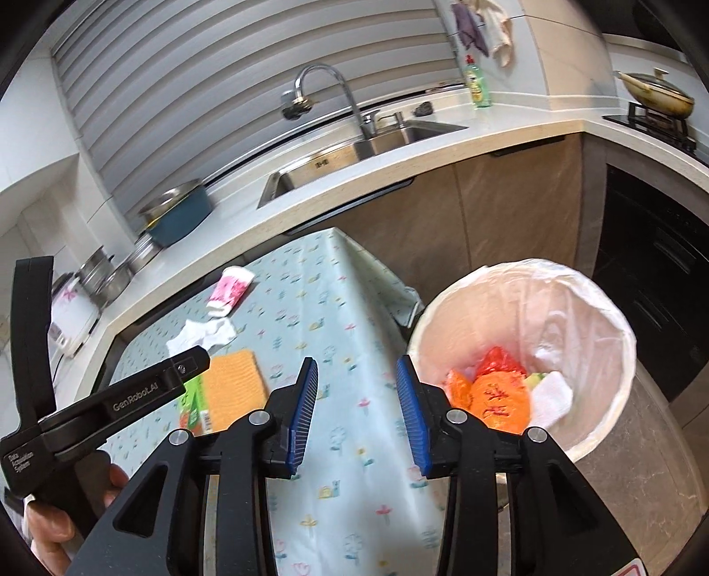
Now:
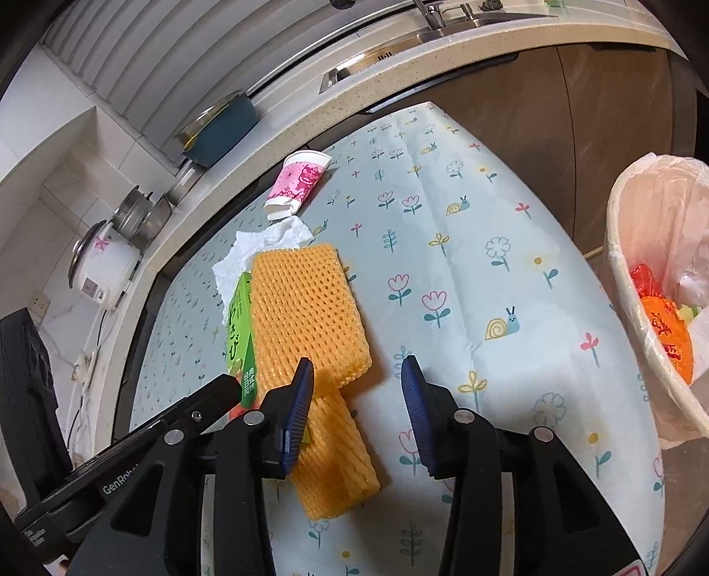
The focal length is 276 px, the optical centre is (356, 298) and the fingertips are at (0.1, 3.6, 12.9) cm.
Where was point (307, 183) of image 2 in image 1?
[236, 294]
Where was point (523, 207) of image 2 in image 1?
[351, 327]
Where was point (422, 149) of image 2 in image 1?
[310, 278]
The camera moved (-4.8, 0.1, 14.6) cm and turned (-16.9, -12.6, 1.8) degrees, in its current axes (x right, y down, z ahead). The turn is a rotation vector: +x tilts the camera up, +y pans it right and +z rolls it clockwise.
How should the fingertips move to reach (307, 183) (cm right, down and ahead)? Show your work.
Same point in image 1: (236, 294)
Lens distortion: too large to triangulate
Depth by eye ~ 29.6 cm
Right of the camera ~ -5.7 cm
Down from the camera ~ -13.2 cm
From the fingertips = (right, down, depth) - fingertips = (-5.7, -13.2, 29.6) - (0.1, 3.6, 12.9) = (-5.8, -16.8, 16.7) cm
Between the fingers? no
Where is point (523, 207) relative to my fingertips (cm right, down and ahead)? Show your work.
Same point in image 1: (351, 327)
Lens distortion: too large to triangulate
Depth by eye ~ 14.9 cm
Right of the camera ~ 11.0 cm
Down from the camera ~ -5.9 cm
From the fingertips = (right, down, depth) - fingertips = (11.0, -5.9, 14.9) - (0.1, 3.6, 12.9) = (10.9, -9.5, 2.0) cm
Between the fingers? no
